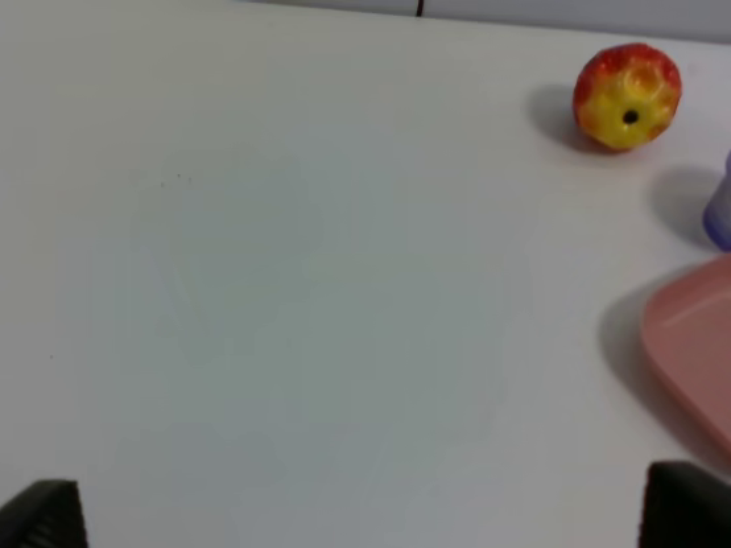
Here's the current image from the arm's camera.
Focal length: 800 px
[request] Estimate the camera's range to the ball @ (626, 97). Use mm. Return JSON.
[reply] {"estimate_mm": 489}
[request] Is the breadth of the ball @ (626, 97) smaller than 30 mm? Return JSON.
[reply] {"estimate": false}
